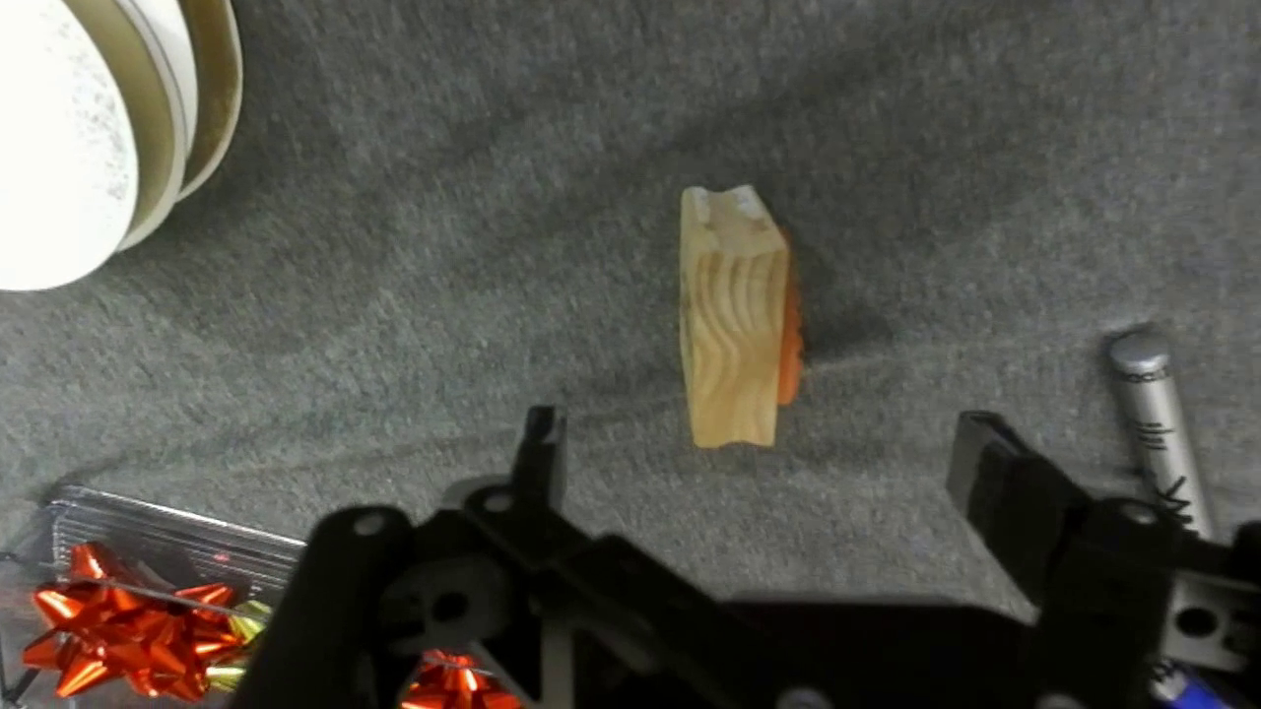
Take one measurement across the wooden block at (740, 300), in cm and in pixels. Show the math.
True span ≈ 6.9 cm
Opposite edges: (738, 186), (743, 443)
Span in the image = √((743 − 738)² + (443 − 186)²) = 257 px
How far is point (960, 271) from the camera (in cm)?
20.7
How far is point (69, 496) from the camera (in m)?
0.259
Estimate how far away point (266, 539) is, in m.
0.265
